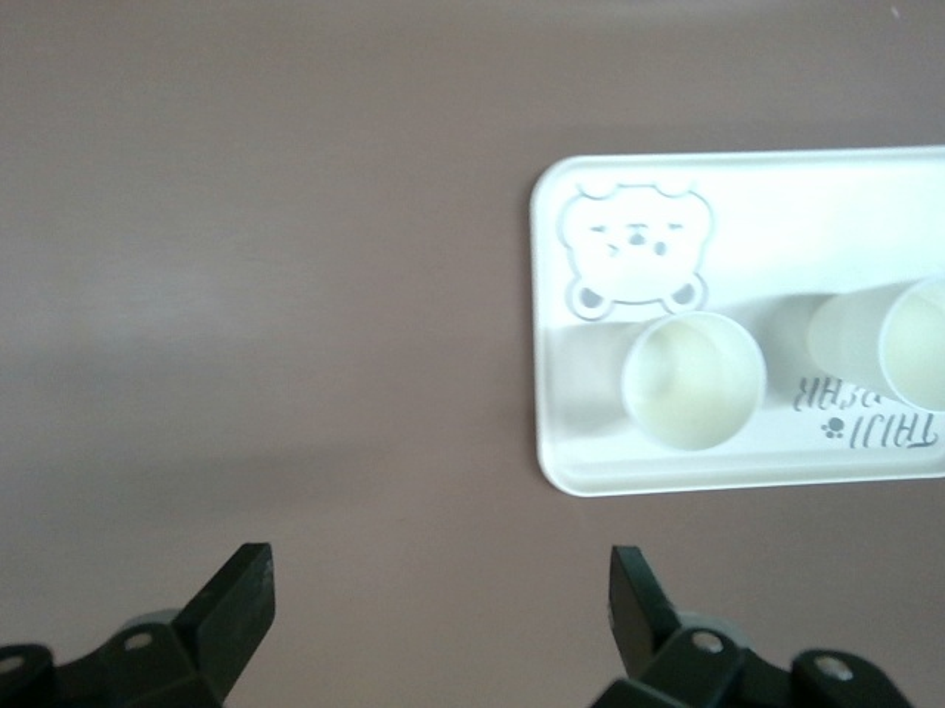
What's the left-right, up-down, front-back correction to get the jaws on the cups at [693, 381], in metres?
right: 0.156 / up: 0.028 / forward: 0.226

